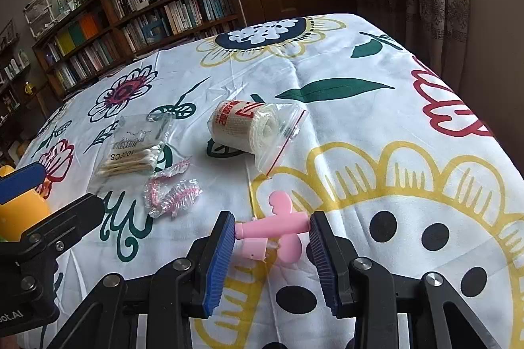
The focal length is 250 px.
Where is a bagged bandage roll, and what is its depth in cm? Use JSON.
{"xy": [260, 129], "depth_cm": 16.6}
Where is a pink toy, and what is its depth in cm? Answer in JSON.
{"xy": [287, 222], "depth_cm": 12.3}
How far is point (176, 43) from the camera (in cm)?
137.3
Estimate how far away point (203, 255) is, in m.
0.081
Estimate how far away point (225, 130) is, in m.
0.173
